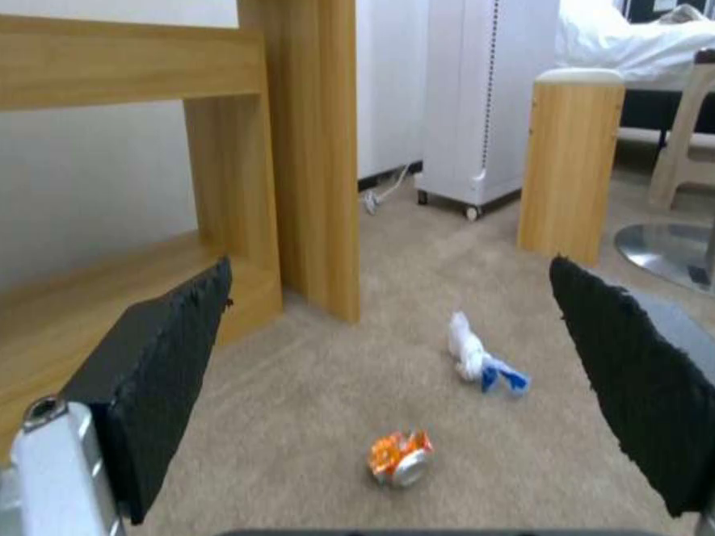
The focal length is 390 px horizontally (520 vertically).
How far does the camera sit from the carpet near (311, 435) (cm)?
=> 65.0 cm.
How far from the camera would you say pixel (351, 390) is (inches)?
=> 29.0 in.
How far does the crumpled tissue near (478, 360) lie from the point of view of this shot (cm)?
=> 71.6 cm.
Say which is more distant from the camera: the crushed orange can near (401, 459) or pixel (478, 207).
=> Pixel (478, 207).
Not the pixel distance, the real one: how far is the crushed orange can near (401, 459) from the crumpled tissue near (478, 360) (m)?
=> 0.246 m.
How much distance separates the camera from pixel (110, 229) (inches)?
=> 43.5 in.
